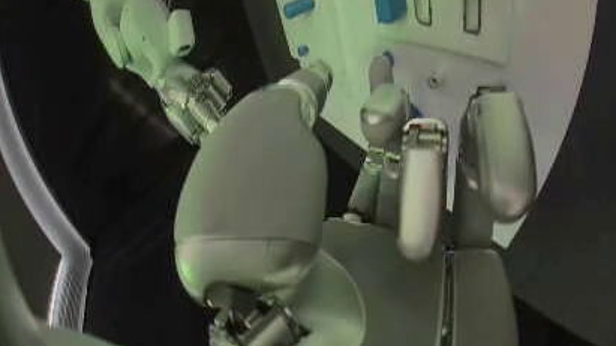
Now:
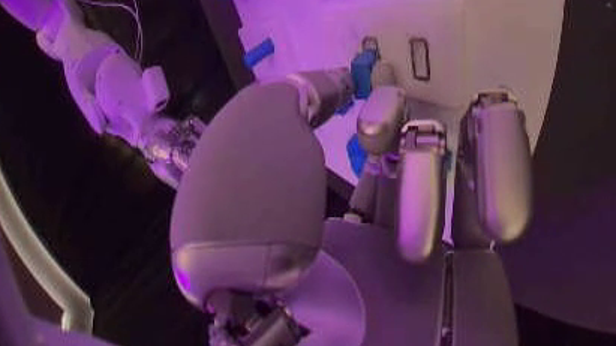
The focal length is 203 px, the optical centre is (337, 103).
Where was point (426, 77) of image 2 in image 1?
[476, 30]
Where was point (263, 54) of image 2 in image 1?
[301, 9]
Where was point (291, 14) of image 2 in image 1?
out of view
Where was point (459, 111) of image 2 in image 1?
[504, 70]
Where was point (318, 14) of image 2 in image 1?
out of view
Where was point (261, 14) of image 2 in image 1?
out of view
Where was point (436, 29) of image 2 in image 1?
out of view
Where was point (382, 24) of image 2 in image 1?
out of view
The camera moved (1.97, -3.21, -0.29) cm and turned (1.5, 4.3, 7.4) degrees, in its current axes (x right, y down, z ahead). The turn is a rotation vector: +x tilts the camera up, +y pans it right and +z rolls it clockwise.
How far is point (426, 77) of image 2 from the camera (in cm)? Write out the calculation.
Match in image 1: (476, 30)
Lens distortion: too large to triangulate
Depth by eye ~ 12.0 cm
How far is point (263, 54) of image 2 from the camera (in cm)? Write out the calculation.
Match in image 1: (301, 9)
Lens distortion: too large to triangulate
Depth by eye ~ 22.9 cm
